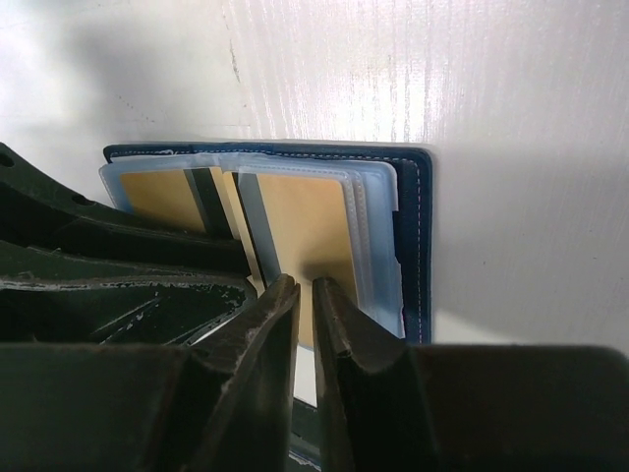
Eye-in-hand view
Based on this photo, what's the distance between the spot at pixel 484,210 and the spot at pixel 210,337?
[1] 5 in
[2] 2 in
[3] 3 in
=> 3
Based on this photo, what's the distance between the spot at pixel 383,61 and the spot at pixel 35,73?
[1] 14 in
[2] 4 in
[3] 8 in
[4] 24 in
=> 3
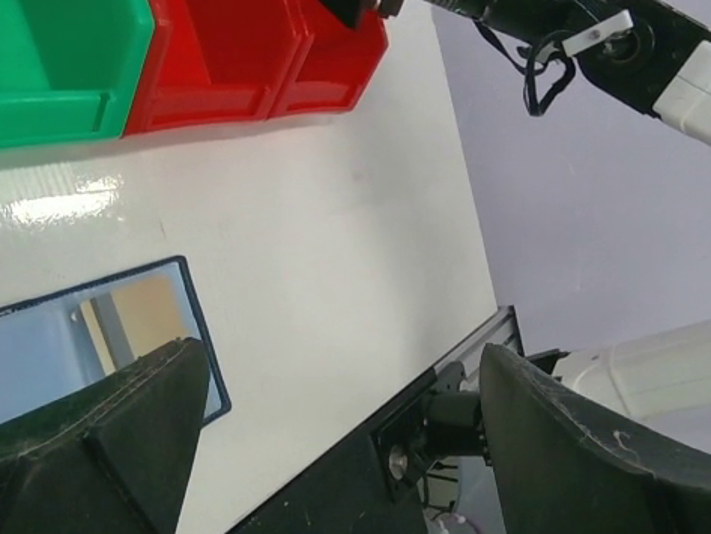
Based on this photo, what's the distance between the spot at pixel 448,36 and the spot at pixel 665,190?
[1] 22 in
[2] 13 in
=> 2
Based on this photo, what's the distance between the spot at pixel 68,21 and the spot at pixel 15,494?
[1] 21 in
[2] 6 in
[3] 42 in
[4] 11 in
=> 4
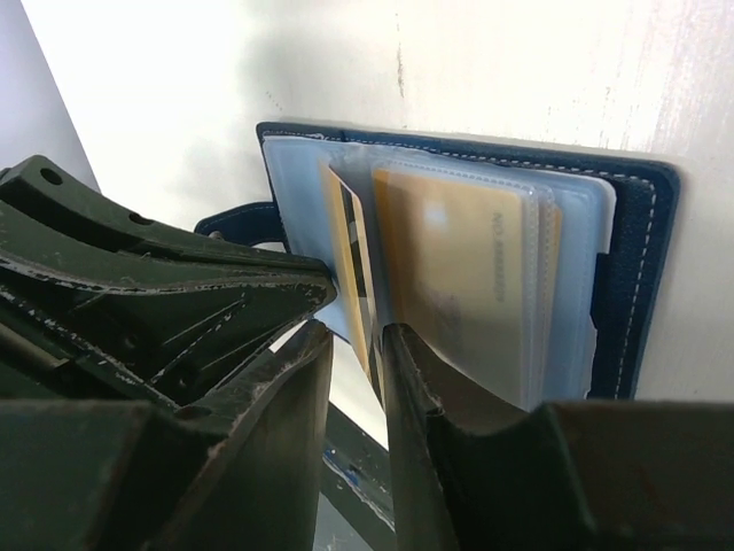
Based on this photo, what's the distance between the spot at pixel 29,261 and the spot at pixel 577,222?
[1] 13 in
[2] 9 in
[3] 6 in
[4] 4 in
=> 3
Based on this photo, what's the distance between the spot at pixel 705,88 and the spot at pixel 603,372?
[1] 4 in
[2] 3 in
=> 2
